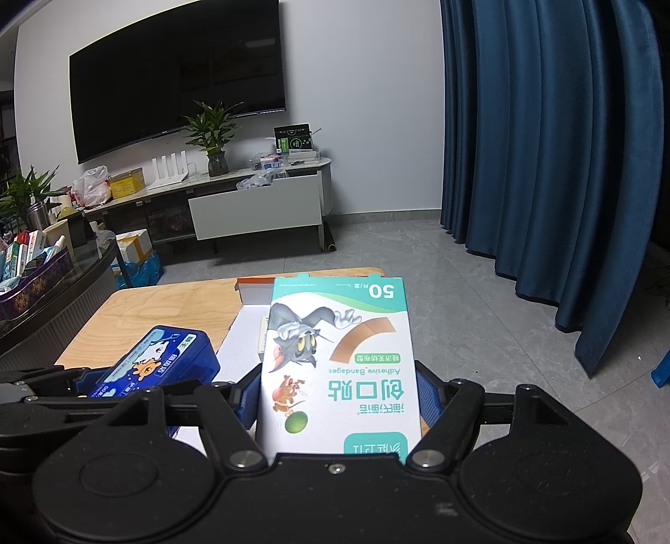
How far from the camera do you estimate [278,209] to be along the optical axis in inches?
54.37

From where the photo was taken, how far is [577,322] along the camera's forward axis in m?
0.90

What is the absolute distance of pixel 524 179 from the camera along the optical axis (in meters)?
1.04

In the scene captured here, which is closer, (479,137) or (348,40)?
(479,137)

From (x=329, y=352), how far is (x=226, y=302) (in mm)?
434

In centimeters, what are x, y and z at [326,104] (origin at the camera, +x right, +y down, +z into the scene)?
(-6.3, -107.0, 152.9)

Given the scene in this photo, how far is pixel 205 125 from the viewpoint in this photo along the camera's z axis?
4.271 ft

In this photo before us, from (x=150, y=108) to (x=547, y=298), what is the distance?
2276 mm

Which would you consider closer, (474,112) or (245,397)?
(245,397)

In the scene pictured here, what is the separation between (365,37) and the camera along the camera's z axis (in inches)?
51.47

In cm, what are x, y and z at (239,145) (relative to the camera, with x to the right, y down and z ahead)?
(-57.3, -86.8, 161.9)

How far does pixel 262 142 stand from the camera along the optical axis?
5.329 feet

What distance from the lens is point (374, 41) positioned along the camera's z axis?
1320 millimetres

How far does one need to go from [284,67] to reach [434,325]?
5.089 ft

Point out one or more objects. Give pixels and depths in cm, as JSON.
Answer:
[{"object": "bandage box", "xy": [339, 360], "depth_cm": 12.5}]

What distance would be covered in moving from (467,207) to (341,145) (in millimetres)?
792

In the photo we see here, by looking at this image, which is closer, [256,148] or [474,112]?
[474,112]

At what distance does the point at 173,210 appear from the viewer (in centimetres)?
145.8
